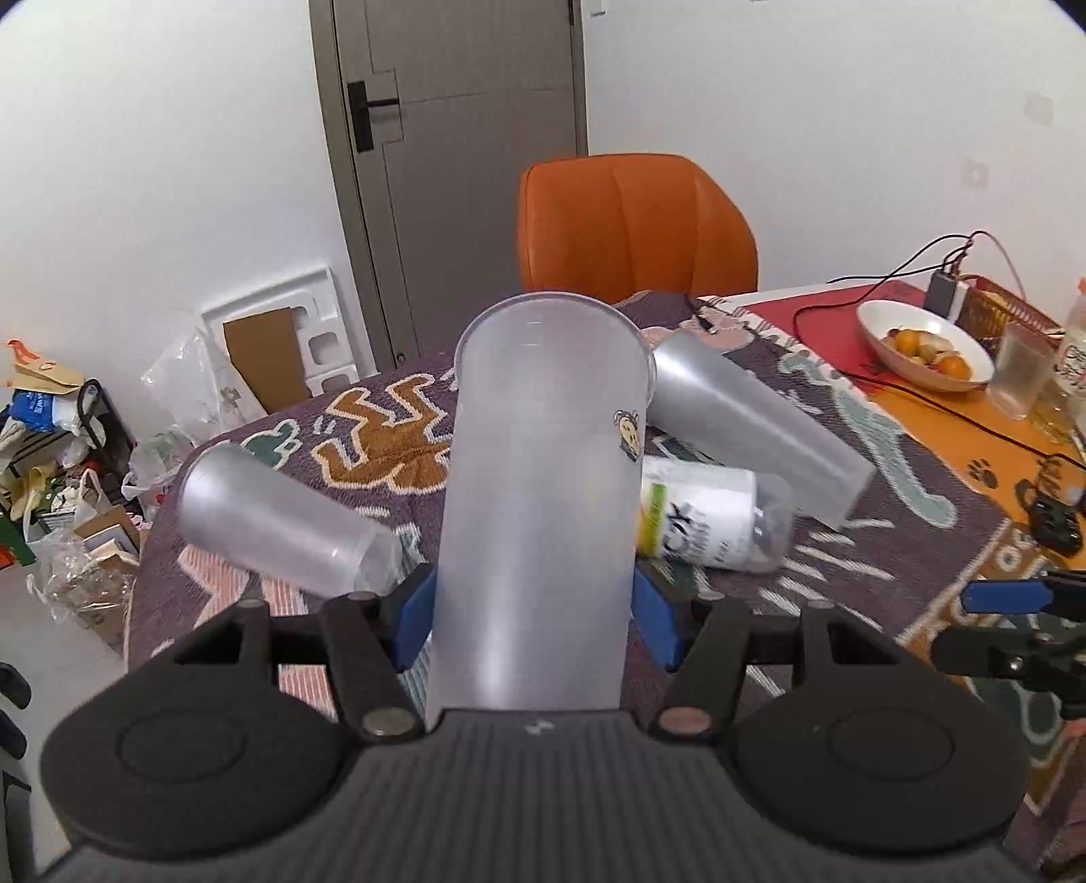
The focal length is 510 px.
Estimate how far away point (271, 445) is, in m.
0.436
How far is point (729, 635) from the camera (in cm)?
8.4
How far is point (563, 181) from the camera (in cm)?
73.0
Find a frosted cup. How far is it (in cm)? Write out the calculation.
Position in the image: (556, 375)
Endpoints: (445, 504), (637, 520)
Apparent span = √((637 - 445)² + (520 - 504)²) = 193 px
True span ≈ 5.6 cm
Depth = focal length × true span / apparent span = 510 × 5.6 / 193 = 14.8 cm
